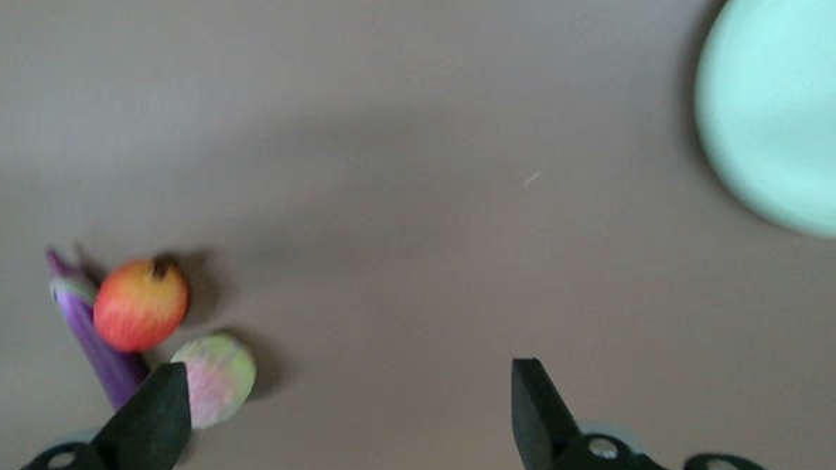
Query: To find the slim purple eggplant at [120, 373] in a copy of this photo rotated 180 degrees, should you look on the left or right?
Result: Right
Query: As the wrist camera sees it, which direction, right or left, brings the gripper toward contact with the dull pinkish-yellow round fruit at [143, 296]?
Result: Left
